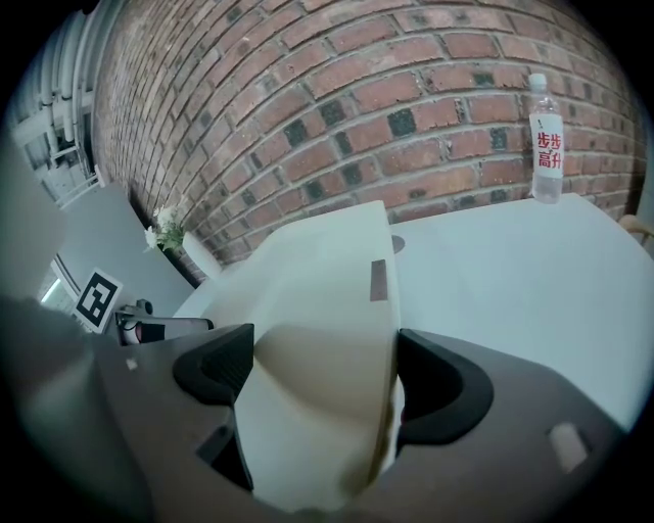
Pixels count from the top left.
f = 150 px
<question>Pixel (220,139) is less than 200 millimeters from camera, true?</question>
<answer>No</answer>
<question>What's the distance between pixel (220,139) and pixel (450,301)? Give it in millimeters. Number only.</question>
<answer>522</answer>
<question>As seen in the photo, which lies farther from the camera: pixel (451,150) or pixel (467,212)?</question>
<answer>pixel (467,212)</answer>
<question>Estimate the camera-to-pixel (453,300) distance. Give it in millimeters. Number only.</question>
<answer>140</answer>
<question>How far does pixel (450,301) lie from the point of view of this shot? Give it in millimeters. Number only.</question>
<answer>141</answer>
